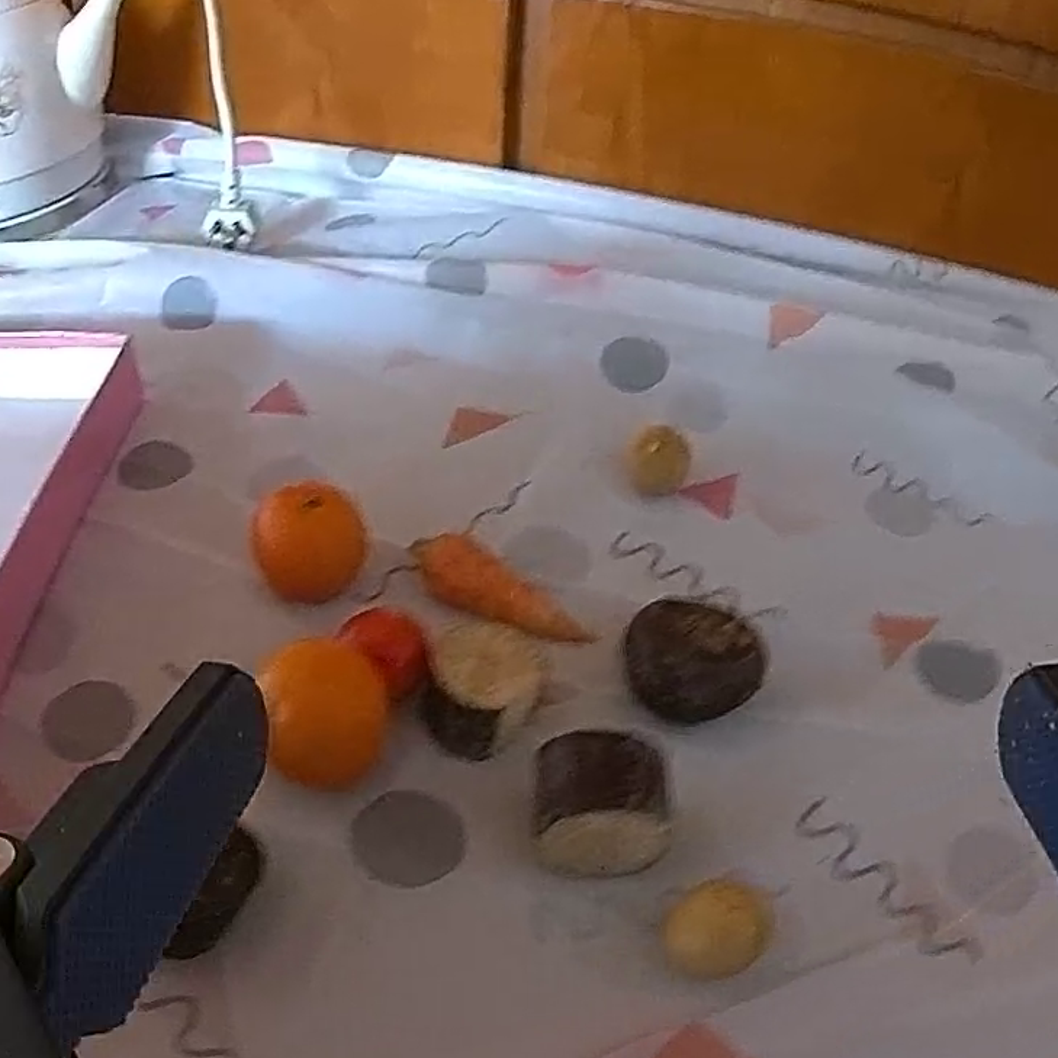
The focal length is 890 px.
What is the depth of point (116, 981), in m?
0.061
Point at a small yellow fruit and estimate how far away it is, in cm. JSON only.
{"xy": [719, 926], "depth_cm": 18.5}
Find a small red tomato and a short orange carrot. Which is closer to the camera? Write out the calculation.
Small red tomato: pixel (388, 637), depth ≈ 24.6 cm
Short orange carrot: pixel (469, 572), depth ≈ 28.7 cm
Comparison: 24.6 < 28.7
Closer: small red tomato
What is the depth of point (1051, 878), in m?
0.219
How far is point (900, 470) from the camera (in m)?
0.388
